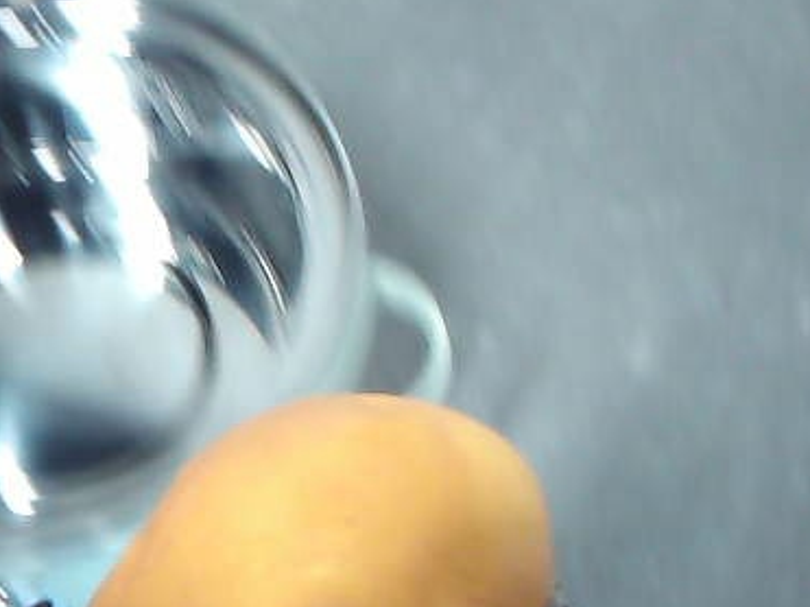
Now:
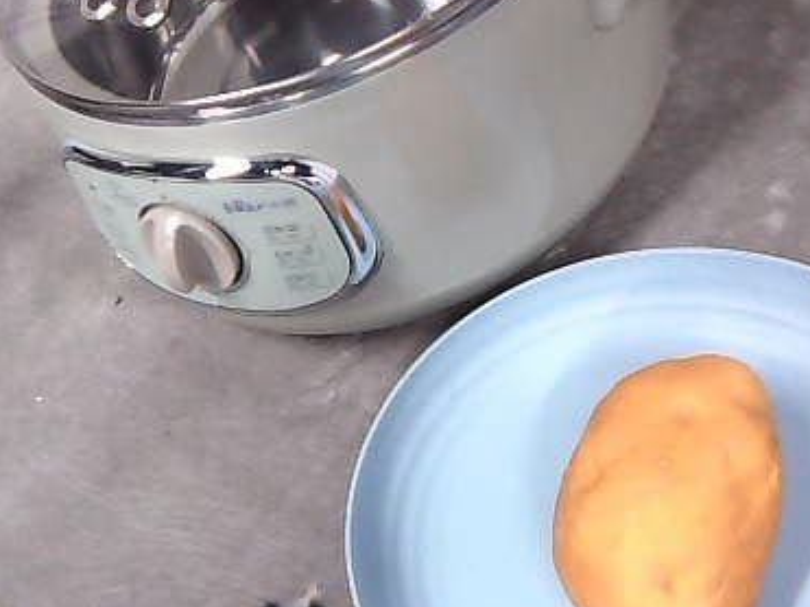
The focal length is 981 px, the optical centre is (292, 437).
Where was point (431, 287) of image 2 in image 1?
out of view
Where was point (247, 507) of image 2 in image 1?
out of view
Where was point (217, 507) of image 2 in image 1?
out of view
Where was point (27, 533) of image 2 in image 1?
out of view
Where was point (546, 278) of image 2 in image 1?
out of view
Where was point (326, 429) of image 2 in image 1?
out of view
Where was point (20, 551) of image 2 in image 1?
out of view
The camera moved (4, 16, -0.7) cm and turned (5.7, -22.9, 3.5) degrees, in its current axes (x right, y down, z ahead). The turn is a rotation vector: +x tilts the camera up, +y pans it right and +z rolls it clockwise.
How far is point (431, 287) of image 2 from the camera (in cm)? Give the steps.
Match in image 1: out of view, so can't triangulate
Estimated depth ≈ 35.9 cm
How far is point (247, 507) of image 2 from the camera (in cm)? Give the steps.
Match in image 1: out of view, so can't triangulate
Estimated depth ≈ 38.6 cm
